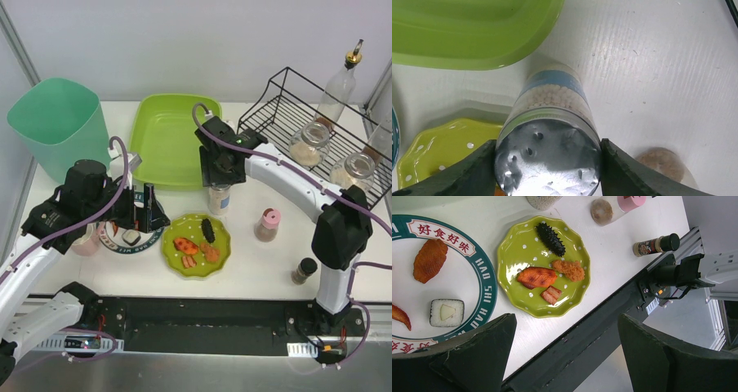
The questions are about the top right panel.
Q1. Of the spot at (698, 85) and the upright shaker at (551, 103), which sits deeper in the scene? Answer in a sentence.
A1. Ranking the spot at (698, 85) and the upright shaker at (551, 103) by depth, the farther comes out as the spot at (698, 85).

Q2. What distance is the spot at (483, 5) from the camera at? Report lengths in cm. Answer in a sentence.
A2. The spot at (483, 5) has a depth from the camera of 23.8 centimetres.

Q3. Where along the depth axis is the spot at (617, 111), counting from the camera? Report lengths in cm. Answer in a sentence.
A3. The camera is separated from the spot at (617, 111) by 27.9 centimetres.

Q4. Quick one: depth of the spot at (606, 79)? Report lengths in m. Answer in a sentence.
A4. In camera coordinates, the spot at (606, 79) has a depth of 0.268 metres.

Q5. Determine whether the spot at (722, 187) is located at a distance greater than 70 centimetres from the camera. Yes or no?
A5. no

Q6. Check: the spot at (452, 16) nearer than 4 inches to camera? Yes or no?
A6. no

